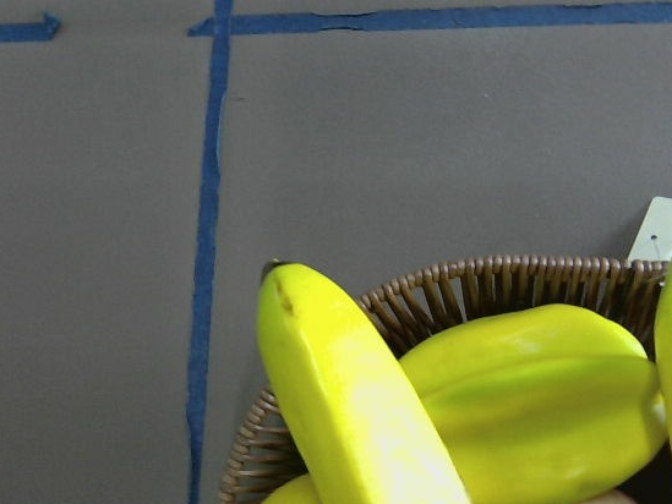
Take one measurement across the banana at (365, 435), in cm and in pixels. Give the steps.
Physical span ~ 3.8 cm
Endpoints: (305, 461), (424, 411)
Span in pixels = sqrt((424 - 305)**2 + (461 - 411)**2) = 129 px
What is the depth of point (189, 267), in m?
0.28
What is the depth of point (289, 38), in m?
0.28
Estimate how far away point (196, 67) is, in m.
0.28
